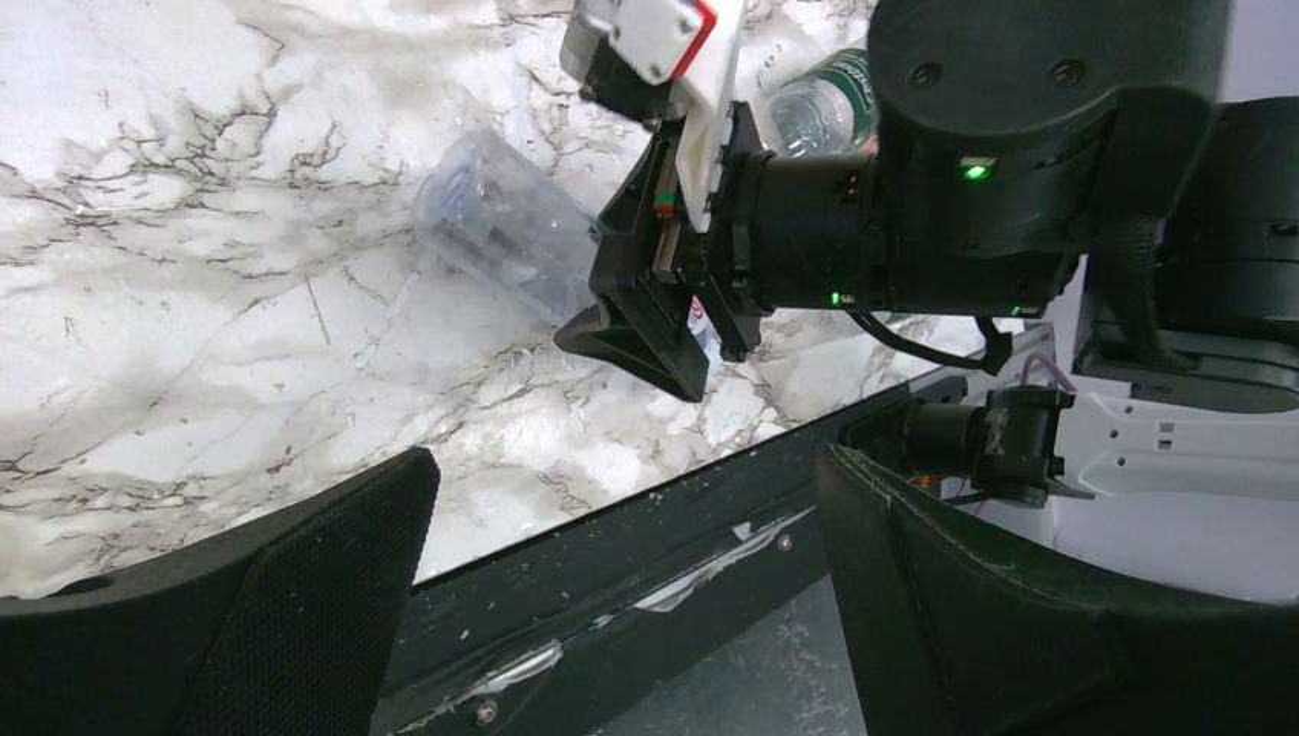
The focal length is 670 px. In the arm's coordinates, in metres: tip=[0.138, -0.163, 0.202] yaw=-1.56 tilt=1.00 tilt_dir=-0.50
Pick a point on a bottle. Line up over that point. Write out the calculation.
Bottle: pixel (503, 223)
Spot straight below the gripper: (371, 399)
Error right in the picture ≈ 0.067 m
Error up in the picture ≈ 0.088 m
Picture right, in the arm's axes = (cos(yaw), sin(yaw)) = (cos(-1.56), sin(-1.56)) = (0.011, -1.000)
Picture up, in the arm's axes = (-sin(yaw), cos(yaw)) = (1.000, 0.011)
Move = error right × picture right + error up × picture up = 0.067 × (0.011, -1.000) + 0.088 × (1.000, 0.011) = (0.089, -0.066) m
Goal = tip + move = (0.138, -0.163) + (0.089, -0.066) = (0.227, -0.229) m
Length of the move = √(0.089² + (-0.066)²) = 0.111 m
Already lined up (within 0.02 m)? 0.111 ≥ 0.02, so no
